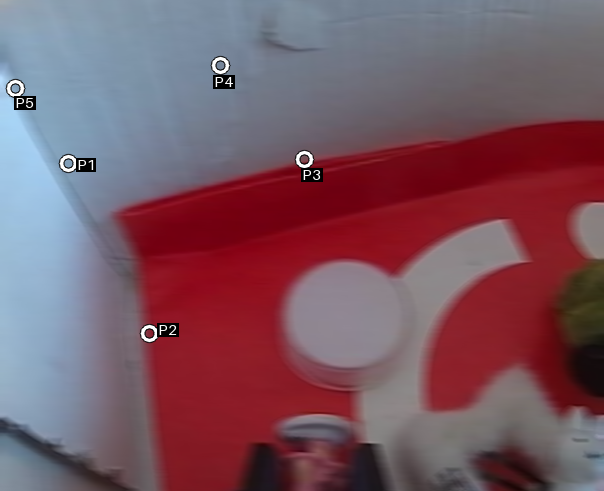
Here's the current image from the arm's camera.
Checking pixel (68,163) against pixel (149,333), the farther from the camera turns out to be pixel (149,333).
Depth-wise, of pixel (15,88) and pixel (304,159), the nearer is pixel (15,88).
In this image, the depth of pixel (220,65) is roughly 12.6 cm.
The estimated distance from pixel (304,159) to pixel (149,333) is 7.8 cm.
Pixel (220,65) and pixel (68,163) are 5.4 cm apart.
